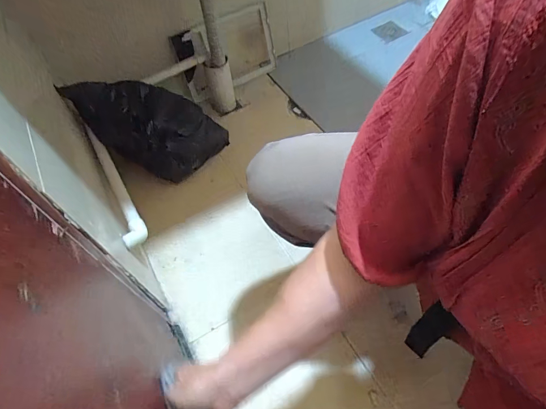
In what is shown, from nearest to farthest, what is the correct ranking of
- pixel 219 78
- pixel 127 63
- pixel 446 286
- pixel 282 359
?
pixel 446 286 < pixel 282 359 < pixel 219 78 < pixel 127 63

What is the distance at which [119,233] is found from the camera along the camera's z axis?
731mm

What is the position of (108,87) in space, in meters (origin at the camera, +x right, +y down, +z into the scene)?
(-0.397, -0.283, 0.871)

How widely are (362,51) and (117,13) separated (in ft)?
2.64

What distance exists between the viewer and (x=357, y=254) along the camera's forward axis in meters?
0.33

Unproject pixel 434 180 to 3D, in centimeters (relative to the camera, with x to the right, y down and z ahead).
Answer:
(11.2, -1.7, 25.0)

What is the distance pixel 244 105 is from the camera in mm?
1164

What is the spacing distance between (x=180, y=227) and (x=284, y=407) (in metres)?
0.48

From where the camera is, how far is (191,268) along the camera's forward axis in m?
0.86

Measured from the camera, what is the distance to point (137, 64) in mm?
1240

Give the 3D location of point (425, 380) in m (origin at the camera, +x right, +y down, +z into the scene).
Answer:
(0.283, 0.327, 0.670)

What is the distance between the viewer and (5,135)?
51.0 cm

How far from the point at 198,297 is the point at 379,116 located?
0.67 m

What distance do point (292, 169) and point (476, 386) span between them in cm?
34.4

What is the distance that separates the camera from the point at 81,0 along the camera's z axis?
1.05 m

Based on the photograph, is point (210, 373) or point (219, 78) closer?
point (210, 373)

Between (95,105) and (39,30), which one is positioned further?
(39,30)

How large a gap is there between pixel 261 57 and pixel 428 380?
1.34 metres

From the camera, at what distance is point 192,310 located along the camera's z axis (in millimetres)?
818

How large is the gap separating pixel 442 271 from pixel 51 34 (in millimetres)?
1386

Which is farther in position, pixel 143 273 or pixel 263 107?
pixel 263 107

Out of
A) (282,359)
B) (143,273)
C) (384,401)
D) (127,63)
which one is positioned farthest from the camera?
(127,63)

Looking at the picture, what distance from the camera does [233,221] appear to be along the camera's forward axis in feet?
2.98
